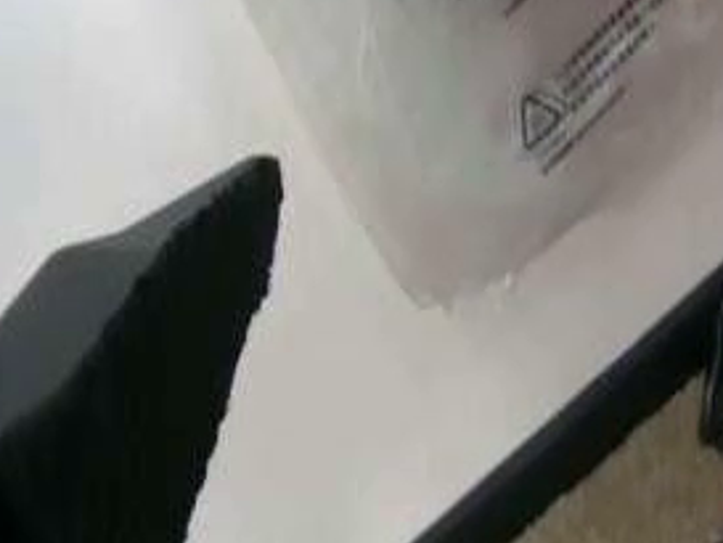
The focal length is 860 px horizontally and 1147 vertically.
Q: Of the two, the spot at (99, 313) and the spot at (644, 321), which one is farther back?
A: the spot at (644, 321)
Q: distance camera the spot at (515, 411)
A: about 53.4 centimeters
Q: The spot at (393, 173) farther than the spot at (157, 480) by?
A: about 26.6 centimeters
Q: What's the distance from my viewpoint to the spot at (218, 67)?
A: about 38.8 centimeters
